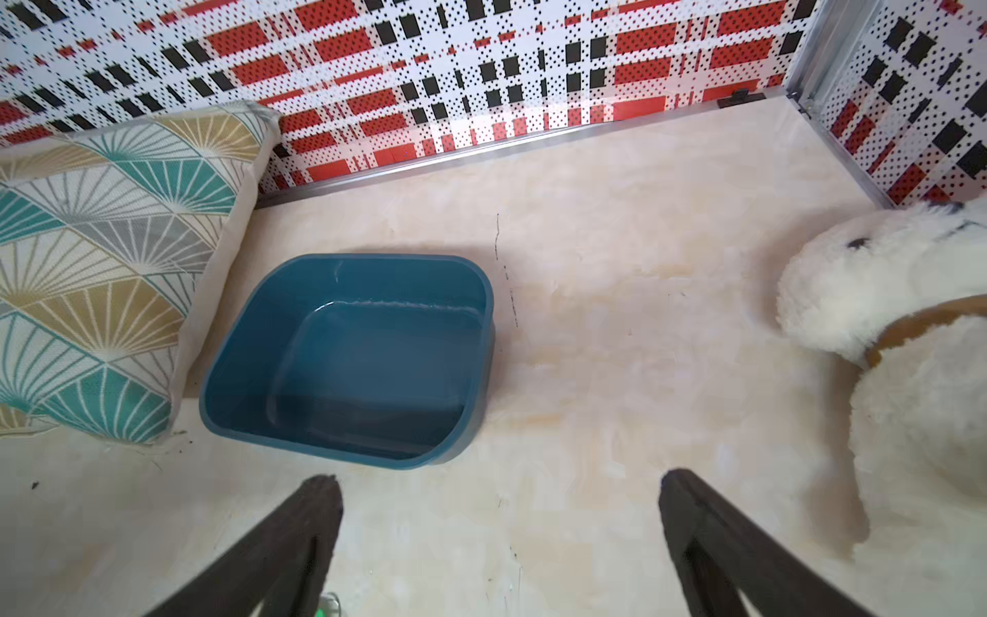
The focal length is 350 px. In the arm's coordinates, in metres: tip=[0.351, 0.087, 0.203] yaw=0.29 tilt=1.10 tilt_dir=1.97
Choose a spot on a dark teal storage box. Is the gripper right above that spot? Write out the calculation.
Dark teal storage box: at (351, 369)
Spot straight below the gripper: (554, 543)
Gap right in the picture ≈ -0.190 m
Gap up in the picture ≈ 0.137 m
Picture right, in the arm's axes = (cos(yaw), sin(yaw)) = (cos(0.29), sin(0.29)) = (0.958, 0.286)
Picture up, in the arm's axes = (-sin(yaw), cos(yaw)) = (-0.286, 0.958)
Move = gap right · picture right + gap up · picture up = -0.190 · (0.958, 0.286) + 0.137 · (-0.286, 0.958) = (-0.221, 0.077) m
Goal = tip + move = (0.351, 0.087) + (-0.221, 0.077) = (0.130, 0.164) m
Length of the move = √((-0.221)² + 0.077²) = 0.234 m
Lined up (within 0.02 m)? 0.234 ≥ 0.02, so no
